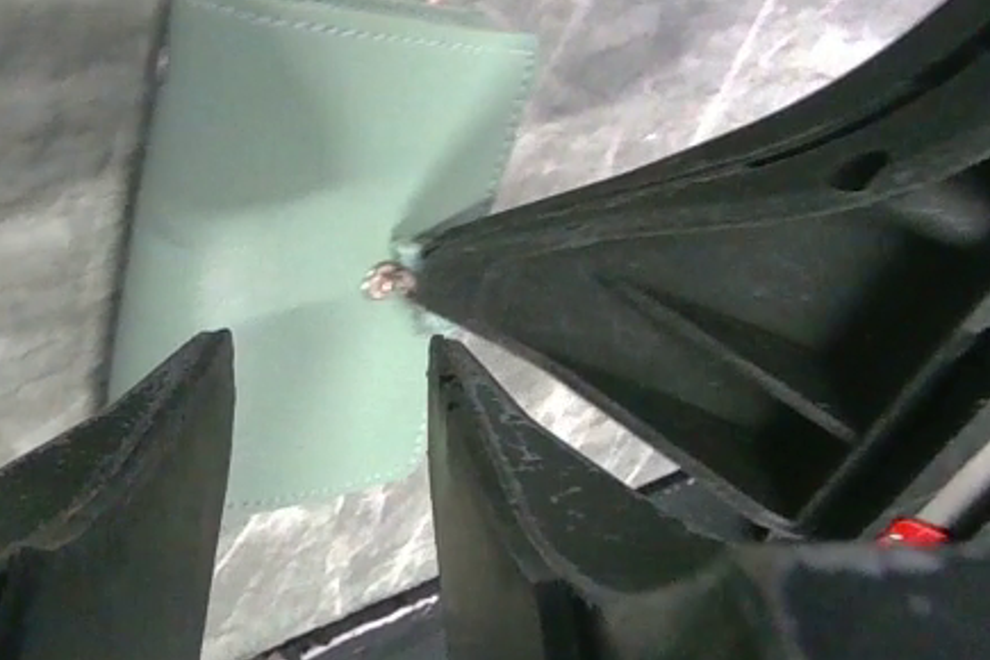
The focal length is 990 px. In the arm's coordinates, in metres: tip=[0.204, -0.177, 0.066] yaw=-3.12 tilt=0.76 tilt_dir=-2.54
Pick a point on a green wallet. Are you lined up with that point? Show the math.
Green wallet: at (340, 96)
Going straight down, the gripper lands at: (176, 234)
Error right in the picture ~ 0.028 m
Error up in the picture ~ 0.025 m
Picture right, in the arm's axes = (cos(yaw), sin(yaw)) = (cos(-3.12), sin(-3.12)) = (-1.000, -0.022)
Picture up, in the arm's axes = (-sin(yaw), cos(yaw)) = (0.022, -1.000)
Move = error right * picture right + error up * picture up = 0.028 * (-1.000, -0.022) + 0.025 * (0.022, -1.000) = (-0.027, -0.026) m
New position = tip + move = (0.204, -0.177) + (-0.027, -0.026) = (0.177, -0.203) m
Distance to move = sqrt((-0.027)**2 + (-0.026)**2) = 0.037 m
Lined up (within 0.02 m)? 0.037 >= 0.02, so no
